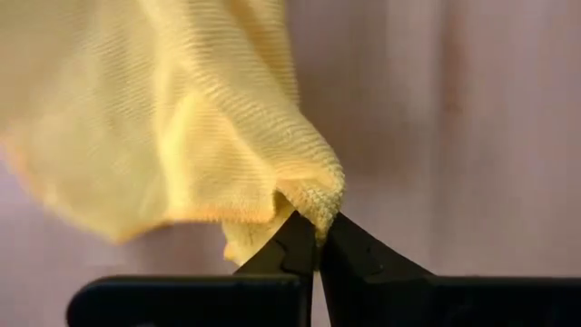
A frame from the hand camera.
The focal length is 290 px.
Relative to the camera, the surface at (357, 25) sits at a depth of 0.138m.
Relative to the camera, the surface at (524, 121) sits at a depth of 0.148m.
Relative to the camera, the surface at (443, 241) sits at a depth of 0.167m.
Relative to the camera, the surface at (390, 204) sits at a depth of 0.162m.
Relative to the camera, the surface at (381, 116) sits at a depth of 0.149m.
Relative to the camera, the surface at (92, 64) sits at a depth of 0.137m.
